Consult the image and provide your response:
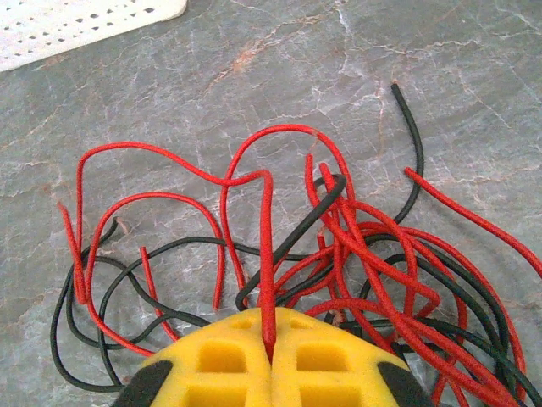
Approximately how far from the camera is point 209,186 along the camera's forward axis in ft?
0.636

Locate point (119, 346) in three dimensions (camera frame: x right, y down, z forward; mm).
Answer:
(-91, 86, 193)

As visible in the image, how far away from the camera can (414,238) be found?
0.473ft

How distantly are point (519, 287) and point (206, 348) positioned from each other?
136 mm

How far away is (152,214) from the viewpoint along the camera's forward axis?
0.669 feet

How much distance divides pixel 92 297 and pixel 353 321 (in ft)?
0.531

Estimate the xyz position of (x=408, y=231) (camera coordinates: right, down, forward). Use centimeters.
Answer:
(6.1, 1.4, 14.9)

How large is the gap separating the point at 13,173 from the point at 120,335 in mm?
158

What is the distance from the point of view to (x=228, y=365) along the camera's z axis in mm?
72

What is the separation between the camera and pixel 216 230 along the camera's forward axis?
7.33 inches

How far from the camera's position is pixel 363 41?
0.582 feet

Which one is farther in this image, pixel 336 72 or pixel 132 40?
pixel 132 40

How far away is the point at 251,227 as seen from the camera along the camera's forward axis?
18.1 cm

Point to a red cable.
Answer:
(268, 246)

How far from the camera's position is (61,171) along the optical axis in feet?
0.771

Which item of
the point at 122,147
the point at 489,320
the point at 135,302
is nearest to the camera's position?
the point at 489,320

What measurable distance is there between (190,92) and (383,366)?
19.3cm

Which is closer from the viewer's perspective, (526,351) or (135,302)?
(526,351)
